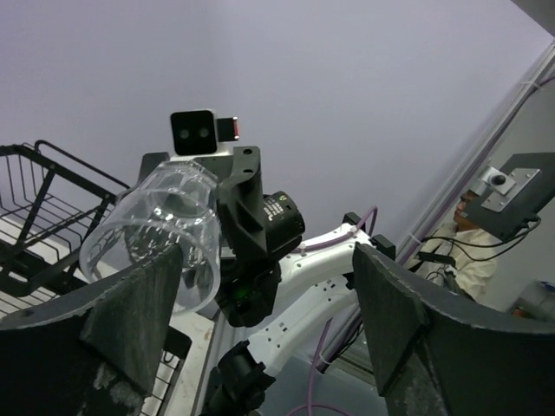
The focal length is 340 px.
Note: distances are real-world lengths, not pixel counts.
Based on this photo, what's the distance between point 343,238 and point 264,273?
Around 16.2 cm.
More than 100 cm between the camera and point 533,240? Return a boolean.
true
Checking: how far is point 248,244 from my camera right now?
I'd estimate 22.5 cm.
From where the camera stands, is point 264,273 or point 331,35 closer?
That's point 264,273.
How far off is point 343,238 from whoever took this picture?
Maybe 49.1 cm.
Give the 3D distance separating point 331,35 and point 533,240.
Around 266.4 cm, point to point.
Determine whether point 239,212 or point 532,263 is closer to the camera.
Should be point 239,212.
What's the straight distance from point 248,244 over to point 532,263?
309.2 cm or so.
